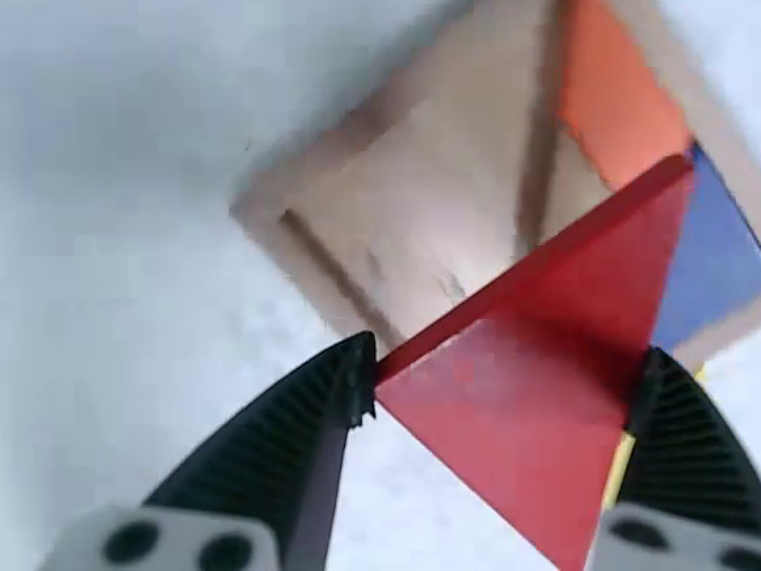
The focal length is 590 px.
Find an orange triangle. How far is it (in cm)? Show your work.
Position in the image: (614, 87)
Edge pixels: (557, 113), (643, 56)
Apparent size = √((643 - 557)² + (113 - 56)²) = 103 px
Physical size ≈ 2.4 cm
Distance = focal length × physical size / apparent size = 590 × 2.4 / 103 = 13.7 cm
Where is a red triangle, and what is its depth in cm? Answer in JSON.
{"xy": [542, 428], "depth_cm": 12.7}
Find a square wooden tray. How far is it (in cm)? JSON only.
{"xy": [386, 125], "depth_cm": 15.4}
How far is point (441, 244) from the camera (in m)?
0.166
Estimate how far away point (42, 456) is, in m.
0.185
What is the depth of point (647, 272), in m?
0.113
